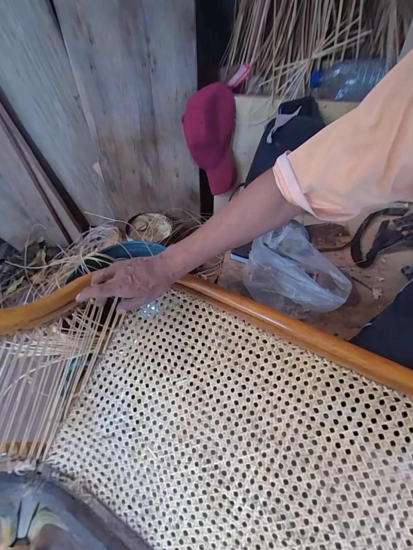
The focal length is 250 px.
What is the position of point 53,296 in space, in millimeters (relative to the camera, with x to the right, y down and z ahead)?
(-246, 34, 411)

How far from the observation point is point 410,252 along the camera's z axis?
54.7 centimetres

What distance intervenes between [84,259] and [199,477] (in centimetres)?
51.1

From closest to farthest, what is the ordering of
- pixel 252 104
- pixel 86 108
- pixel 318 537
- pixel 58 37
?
pixel 318 537 < pixel 252 104 < pixel 58 37 < pixel 86 108

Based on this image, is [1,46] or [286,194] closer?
[286,194]

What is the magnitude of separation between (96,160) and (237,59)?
0.582 metres

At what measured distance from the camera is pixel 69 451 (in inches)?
16.76

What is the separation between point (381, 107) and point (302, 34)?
1.897 feet

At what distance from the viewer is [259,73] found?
0.660 m

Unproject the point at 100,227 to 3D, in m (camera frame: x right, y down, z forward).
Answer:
(-0.506, -0.225, 1.217)

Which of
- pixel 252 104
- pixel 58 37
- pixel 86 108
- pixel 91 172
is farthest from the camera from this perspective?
pixel 91 172

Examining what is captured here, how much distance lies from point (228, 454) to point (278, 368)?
146 mm

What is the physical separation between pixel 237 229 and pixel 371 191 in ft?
0.539

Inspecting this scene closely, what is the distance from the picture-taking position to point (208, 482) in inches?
14.72

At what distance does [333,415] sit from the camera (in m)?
0.357

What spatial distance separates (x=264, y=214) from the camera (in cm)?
35.8

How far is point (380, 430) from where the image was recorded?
1.109 feet

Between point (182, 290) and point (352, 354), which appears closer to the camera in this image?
point (352, 354)

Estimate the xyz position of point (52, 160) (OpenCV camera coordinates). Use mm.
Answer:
(-613, -457, 1016)

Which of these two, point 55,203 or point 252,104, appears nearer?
point 252,104

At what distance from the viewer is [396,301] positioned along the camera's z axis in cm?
44.2

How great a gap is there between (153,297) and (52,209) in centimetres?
100.8

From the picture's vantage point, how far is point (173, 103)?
2.468 feet
